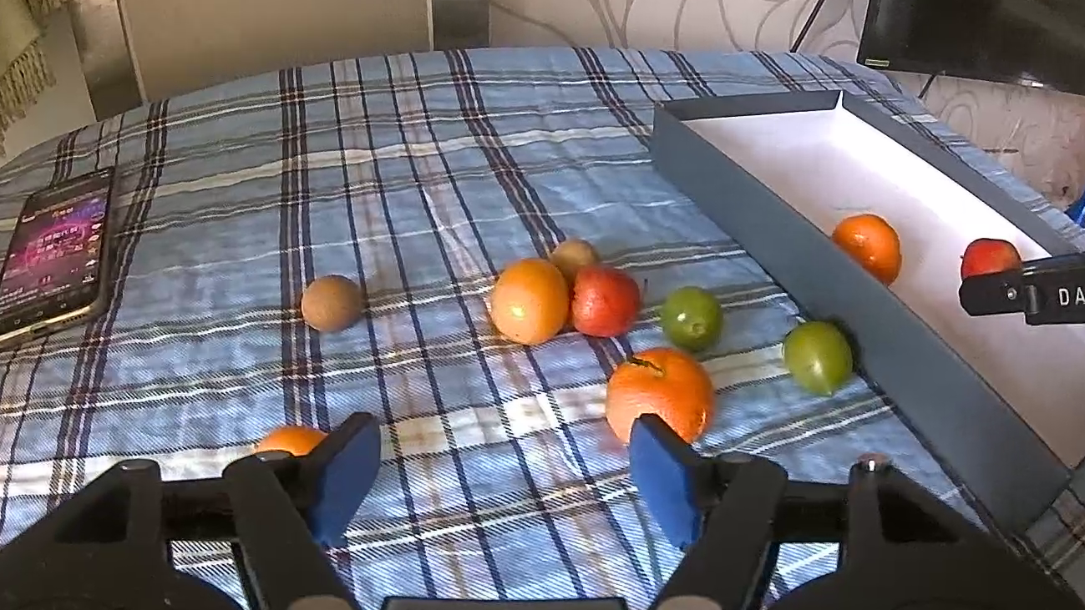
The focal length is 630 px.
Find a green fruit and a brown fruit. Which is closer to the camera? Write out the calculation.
Green fruit: at (690, 319), depth ≈ 24.6 cm
Brown fruit: at (573, 256), depth ≈ 27.6 cm
Comparison: 24.6 < 27.6
Closer to the camera: green fruit
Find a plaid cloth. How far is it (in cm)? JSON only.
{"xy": [425, 158], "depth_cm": 38.4}
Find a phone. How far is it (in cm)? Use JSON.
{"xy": [55, 254], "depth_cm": 29.4}
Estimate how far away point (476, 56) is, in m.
0.46
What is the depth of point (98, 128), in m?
0.40
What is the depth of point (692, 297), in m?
0.25
